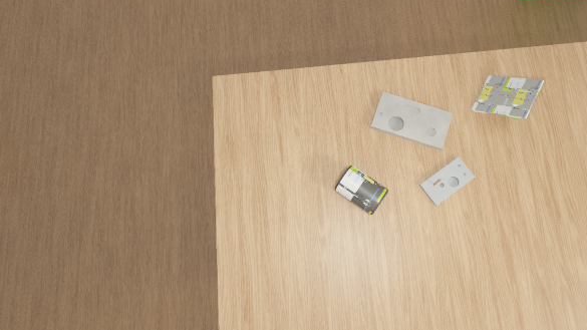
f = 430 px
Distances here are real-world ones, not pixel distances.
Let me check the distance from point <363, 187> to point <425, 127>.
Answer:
237mm
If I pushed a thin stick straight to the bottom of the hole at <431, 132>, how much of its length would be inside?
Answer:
5mm
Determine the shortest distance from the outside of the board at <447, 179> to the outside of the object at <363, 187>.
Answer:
87mm
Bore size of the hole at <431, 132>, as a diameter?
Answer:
24mm
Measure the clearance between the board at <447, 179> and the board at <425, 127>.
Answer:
38mm
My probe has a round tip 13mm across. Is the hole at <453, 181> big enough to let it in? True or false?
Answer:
true
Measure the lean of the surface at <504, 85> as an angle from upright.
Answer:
51°
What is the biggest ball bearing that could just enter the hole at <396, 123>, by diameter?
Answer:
40mm
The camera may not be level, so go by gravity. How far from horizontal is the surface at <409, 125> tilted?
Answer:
1°
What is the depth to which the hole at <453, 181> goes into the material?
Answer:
11mm
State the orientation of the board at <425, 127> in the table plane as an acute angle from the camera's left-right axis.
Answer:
20°
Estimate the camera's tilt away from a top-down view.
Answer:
14°
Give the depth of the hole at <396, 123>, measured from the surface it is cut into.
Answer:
16mm
